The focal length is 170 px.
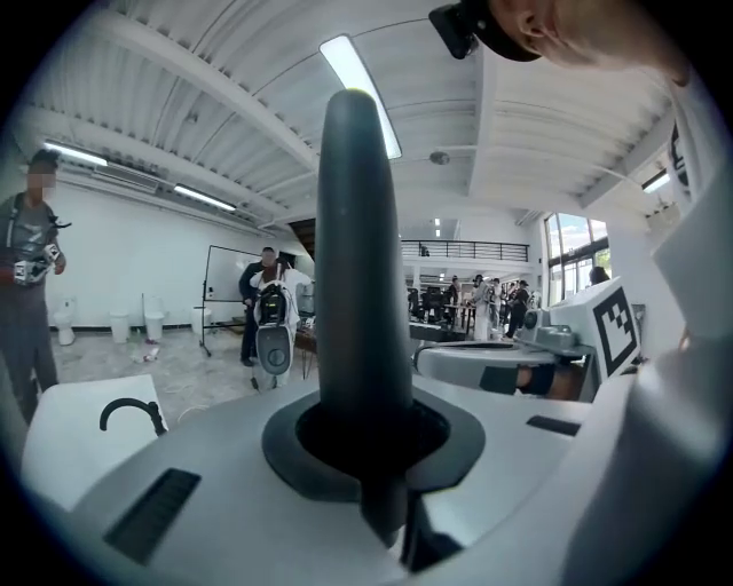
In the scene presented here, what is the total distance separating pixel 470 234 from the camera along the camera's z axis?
6.218 m

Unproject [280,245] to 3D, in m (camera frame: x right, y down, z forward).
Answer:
(-2.687, -1.343, 5.010)

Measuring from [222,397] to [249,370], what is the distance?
705mm

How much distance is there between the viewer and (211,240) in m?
3.108

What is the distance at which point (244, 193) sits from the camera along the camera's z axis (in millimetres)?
2517

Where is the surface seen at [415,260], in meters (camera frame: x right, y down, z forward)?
(2.063, -1.181, 7.075)

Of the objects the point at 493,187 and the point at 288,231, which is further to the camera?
the point at 288,231

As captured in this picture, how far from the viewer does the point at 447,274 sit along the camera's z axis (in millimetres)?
6842

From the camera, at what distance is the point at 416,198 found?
2.349 meters

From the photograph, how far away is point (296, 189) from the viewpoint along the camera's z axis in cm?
268.7

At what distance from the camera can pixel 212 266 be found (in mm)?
2216

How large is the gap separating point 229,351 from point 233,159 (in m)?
2.986

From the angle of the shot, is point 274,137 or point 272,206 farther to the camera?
point 272,206

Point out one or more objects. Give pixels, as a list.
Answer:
- ceiling [230, 116]

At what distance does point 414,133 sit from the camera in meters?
1.403

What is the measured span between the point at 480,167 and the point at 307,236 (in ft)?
12.430

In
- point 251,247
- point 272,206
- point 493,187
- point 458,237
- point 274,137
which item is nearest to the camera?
point 274,137

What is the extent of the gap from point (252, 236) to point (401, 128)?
174.01 inches
